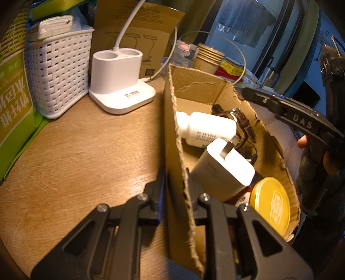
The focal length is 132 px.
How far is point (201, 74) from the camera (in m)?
0.220
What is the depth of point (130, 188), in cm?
12.1
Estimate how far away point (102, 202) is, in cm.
10.2
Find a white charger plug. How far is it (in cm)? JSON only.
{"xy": [224, 170], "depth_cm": 9.5}
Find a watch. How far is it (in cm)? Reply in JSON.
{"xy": [242, 120], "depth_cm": 14.5}
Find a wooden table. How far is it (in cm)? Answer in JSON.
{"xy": [86, 151], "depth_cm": 13.0}
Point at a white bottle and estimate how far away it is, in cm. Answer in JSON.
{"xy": [207, 129], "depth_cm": 14.1}
